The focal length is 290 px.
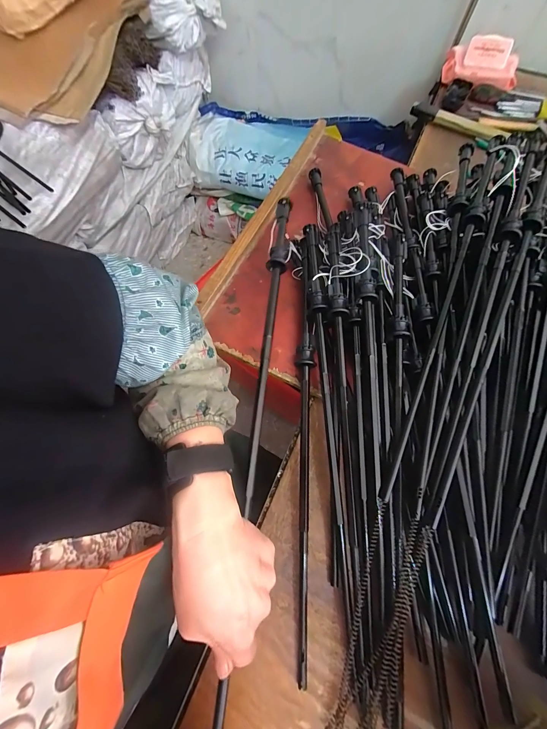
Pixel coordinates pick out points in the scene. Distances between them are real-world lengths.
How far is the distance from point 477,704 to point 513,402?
1.021 feet

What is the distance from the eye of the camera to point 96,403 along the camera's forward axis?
198 mm

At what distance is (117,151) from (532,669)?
132.0 centimetres

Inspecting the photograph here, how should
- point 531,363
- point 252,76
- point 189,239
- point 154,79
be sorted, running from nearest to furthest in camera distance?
point 531,363 < point 154,79 < point 252,76 < point 189,239

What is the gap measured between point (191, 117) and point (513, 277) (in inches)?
50.91

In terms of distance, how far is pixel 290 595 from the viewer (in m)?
0.320

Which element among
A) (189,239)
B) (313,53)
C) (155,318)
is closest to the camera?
(155,318)

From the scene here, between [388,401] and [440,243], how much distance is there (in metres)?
0.269

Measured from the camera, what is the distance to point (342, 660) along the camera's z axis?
0.977ft

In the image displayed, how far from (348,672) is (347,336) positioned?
36.0 centimetres

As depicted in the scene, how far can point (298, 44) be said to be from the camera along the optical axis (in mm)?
1014

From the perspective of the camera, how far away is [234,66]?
3.643 feet

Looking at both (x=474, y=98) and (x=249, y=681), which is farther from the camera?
(x=474, y=98)

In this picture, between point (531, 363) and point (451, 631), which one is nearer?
point (451, 631)

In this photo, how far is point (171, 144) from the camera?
1.045 m

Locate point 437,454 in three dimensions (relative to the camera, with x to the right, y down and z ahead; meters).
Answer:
(0.188, 0.103, 0.333)

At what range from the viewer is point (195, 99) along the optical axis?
1.092m

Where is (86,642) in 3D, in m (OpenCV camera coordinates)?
(-0.097, 0.144, 0.151)

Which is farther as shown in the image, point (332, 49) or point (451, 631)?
point (332, 49)

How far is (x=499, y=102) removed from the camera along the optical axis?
70.4 centimetres

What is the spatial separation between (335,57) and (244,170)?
1.522 ft

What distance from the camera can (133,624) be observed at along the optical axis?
199 mm

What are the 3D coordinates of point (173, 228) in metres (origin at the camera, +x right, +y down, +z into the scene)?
(-0.440, -0.601, 1.284)
